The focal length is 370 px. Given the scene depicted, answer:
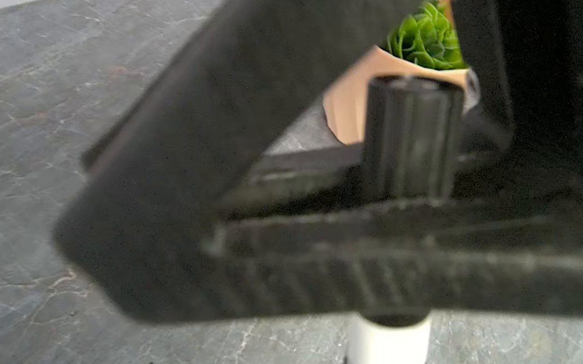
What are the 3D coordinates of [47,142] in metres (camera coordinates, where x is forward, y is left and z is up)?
(0.325, 0.177, 0.028)

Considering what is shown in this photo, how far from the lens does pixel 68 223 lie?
0.04 metres

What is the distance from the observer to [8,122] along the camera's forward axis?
33.0 centimetres

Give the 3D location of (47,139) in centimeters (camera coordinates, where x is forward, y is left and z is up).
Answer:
(32.5, 17.8, 3.0)

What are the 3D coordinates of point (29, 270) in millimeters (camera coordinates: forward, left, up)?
(276, 160, -52)

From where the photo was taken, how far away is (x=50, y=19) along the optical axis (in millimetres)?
389

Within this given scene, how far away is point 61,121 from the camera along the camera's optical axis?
1.099ft

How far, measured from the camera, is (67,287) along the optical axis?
0.27 m

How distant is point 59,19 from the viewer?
1.283 ft

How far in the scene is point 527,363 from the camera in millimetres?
262

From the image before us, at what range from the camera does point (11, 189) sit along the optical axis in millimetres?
303

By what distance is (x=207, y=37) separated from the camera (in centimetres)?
3.2
